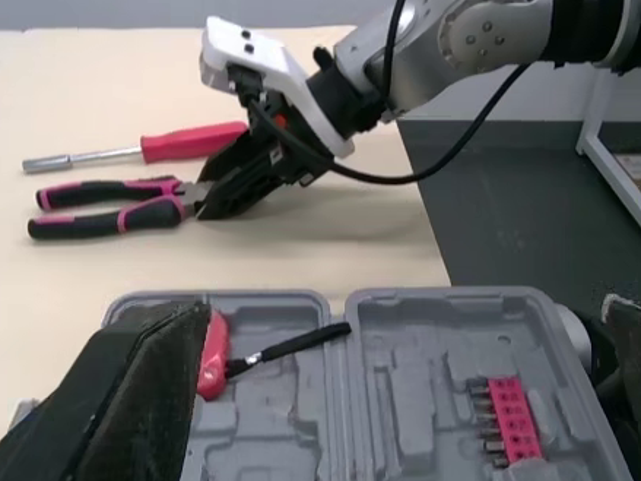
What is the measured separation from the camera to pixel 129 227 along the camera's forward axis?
39.3 centimetres

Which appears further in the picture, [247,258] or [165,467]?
[247,258]

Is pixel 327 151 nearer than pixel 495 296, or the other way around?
pixel 495 296

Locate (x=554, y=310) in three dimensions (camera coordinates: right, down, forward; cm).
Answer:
(13.1, 3.9, 31.2)

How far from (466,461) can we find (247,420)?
4.11 inches

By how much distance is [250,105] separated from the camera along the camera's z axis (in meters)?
0.338

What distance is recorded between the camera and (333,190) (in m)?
0.430

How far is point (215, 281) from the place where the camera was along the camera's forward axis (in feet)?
1.172

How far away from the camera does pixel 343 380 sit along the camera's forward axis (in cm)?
28.0

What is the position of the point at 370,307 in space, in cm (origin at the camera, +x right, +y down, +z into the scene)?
(2.8, 3.8, 32.0)

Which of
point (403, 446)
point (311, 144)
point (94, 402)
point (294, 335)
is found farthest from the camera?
point (311, 144)

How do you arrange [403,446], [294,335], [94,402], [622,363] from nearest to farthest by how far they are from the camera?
[94,402], [622,363], [403,446], [294,335]

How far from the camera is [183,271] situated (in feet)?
1.196

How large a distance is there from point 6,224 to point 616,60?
0.410 meters

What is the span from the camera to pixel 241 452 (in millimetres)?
261

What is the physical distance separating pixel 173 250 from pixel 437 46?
8.20 inches

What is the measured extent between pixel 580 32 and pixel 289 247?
0.218 metres

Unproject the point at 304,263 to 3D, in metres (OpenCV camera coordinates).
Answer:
(-0.010, 0.015, 0.368)

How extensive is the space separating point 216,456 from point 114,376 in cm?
20.8

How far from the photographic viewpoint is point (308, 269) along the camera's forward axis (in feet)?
1.195

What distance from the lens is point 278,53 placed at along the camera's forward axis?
1.143 feet

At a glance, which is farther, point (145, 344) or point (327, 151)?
point (327, 151)
